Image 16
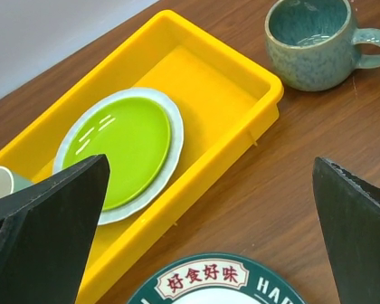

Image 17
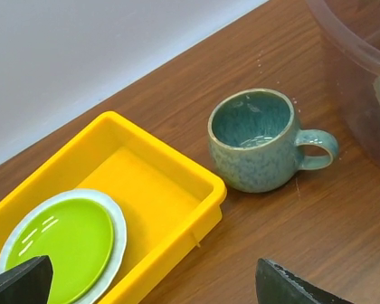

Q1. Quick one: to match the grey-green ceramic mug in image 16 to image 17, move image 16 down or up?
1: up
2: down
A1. 2

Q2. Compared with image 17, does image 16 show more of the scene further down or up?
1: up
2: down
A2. 2

